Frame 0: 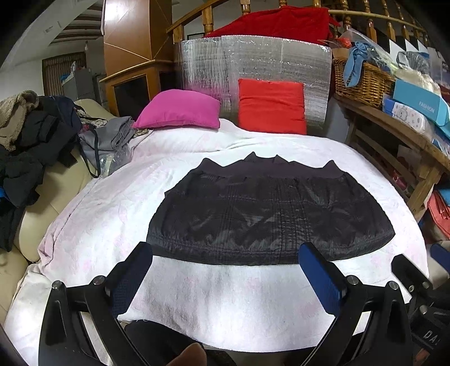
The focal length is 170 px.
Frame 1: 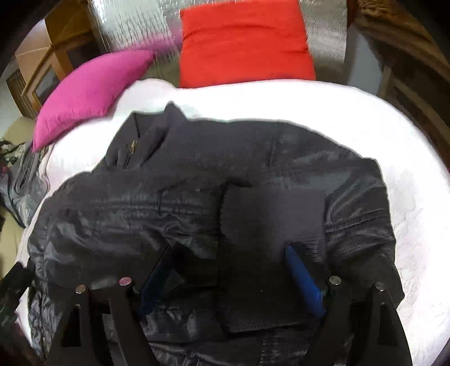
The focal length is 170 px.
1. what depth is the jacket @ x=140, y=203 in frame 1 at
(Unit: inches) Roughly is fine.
5
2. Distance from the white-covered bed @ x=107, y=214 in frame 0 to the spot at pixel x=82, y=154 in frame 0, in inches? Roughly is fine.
14
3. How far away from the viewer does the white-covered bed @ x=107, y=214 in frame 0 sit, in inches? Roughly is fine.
16
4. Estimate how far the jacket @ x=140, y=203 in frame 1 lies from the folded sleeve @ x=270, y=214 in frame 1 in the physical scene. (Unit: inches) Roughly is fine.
4
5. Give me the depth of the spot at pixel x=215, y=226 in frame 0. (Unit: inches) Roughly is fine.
11
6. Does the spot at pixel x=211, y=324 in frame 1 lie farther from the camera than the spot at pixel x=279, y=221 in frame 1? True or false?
False.
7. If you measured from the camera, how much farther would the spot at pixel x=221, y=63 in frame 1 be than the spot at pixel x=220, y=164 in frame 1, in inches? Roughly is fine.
8
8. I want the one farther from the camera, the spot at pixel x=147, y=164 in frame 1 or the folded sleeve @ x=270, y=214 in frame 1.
spot at pixel x=147, y=164 in frame 1
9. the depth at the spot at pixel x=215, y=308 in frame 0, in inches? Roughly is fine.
9
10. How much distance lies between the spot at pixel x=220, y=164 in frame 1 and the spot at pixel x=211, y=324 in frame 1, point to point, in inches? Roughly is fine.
5
